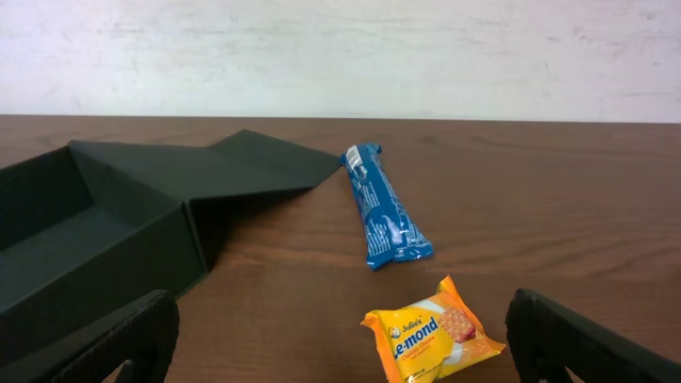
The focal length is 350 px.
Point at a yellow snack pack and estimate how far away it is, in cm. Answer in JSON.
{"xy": [433, 340], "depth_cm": 23.1}
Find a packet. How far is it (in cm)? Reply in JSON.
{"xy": [398, 244], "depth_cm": 29.8}
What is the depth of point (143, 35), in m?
0.569
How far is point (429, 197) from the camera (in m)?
0.403
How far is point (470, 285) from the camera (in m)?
0.294
